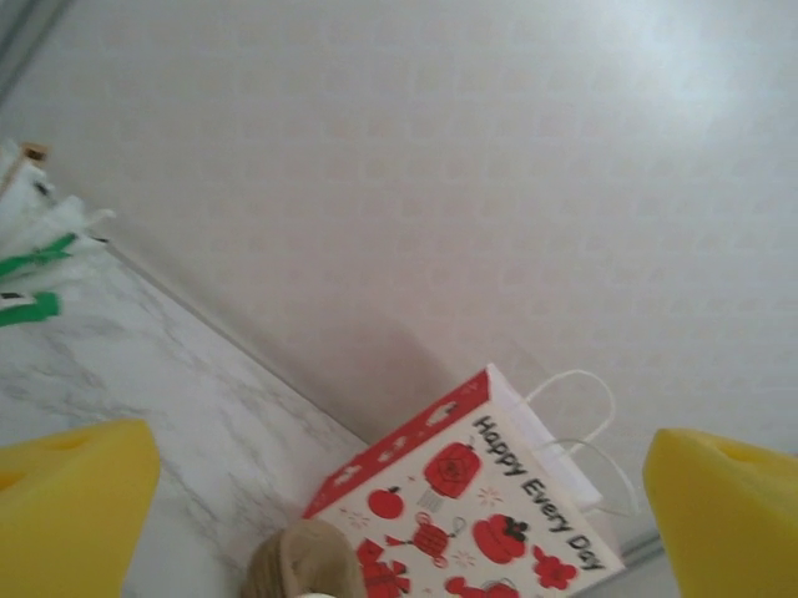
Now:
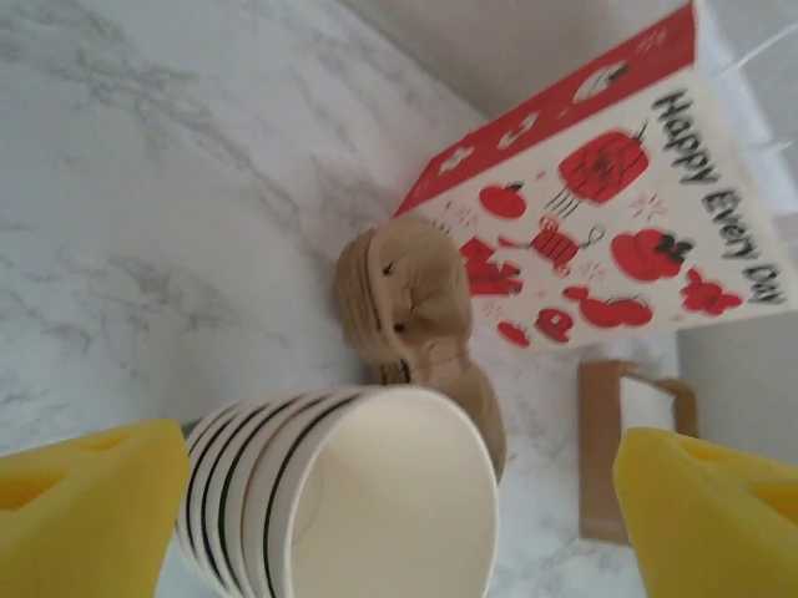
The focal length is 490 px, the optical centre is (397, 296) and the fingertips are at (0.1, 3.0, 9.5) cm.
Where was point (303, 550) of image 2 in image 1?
out of view
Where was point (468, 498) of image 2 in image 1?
out of view
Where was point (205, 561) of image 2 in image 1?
out of view
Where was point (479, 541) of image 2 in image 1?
out of view
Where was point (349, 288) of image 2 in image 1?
[262, 582]
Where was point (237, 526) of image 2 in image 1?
out of view
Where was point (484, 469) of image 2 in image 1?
out of view
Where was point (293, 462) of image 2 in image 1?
out of view
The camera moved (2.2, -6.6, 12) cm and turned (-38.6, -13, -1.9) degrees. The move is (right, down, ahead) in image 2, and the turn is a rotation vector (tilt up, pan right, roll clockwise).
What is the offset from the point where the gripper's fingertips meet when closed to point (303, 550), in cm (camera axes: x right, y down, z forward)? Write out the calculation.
In image 1: out of view, so can't triangulate
Depth by eye ≈ 22.8 cm
Right of the camera = (x − centre x) × depth / focal length = (303 − 397) × 22.8 / 490 = -4.4 cm
Down from the camera = (y − centre y) × depth / focal length = (550 − 296) × 22.8 / 490 = 11.8 cm
From the fingertips = (right, down, depth) − fingertips = (-4.4, 11.8, 22.8) − (0.1, 3.0, 9.5) = (-4.5, 8.8, 13.3) cm
Is that point where the fingertips would close? no
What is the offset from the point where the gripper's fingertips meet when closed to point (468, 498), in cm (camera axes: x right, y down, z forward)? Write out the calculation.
In image 1: out of view, so can't triangulate
Depth by eye ≈ 18.7 cm
Right of the camera = (x − centre x) × depth / focal length = (468 − 397) × 18.7 / 490 = 2.7 cm
Down from the camera = (y − centre y) × depth / focal length = (498 − 296) × 18.7 / 490 = 7.7 cm
From the fingertips = (right, down, depth) − fingertips = (2.7, 7.7, 18.7) − (0.1, 3.0, 9.5) = (2.6, 4.7, 9.2) cm
Is that point where the fingertips would close? no
